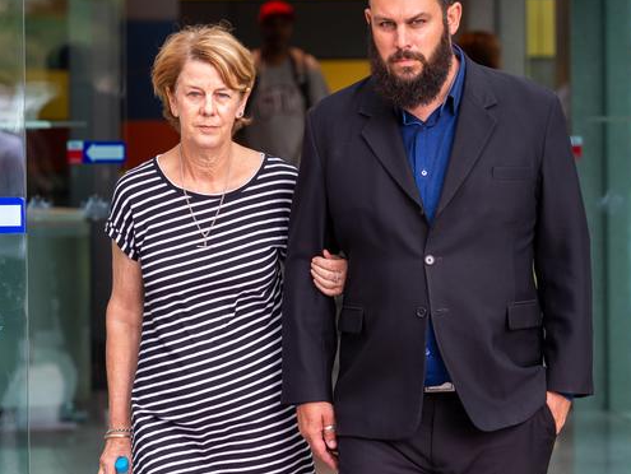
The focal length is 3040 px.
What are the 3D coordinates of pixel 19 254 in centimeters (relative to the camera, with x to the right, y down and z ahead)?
(-95, 6, 982)

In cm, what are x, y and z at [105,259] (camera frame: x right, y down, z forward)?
(-86, 9, 1252)

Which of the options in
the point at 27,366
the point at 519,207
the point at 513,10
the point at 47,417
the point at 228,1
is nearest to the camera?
the point at 519,207

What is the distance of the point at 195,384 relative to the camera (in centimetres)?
628

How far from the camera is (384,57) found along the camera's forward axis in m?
5.96

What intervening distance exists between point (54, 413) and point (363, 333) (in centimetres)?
738

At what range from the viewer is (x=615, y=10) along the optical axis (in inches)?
579

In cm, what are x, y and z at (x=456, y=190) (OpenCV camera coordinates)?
(28, -9, 597)

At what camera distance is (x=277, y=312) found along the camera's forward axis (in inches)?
252

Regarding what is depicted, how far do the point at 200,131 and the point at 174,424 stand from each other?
24.1 inches

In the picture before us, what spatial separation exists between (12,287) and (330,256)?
12.5ft

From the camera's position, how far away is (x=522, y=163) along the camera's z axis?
607 centimetres

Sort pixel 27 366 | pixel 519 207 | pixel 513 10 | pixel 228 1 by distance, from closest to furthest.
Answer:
pixel 519 207
pixel 27 366
pixel 513 10
pixel 228 1

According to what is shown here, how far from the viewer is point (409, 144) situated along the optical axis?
615 cm

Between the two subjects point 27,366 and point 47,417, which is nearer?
point 27,366

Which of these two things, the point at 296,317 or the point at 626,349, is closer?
the point at 296,317

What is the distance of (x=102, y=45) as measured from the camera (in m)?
14.1

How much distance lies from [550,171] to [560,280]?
23cm

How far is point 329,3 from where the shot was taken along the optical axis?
23.8m

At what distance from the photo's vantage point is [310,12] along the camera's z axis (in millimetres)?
23835

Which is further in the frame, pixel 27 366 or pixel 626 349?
pixel 626 349

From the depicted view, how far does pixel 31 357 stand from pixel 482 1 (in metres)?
6.44

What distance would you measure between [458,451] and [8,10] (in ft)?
14.8
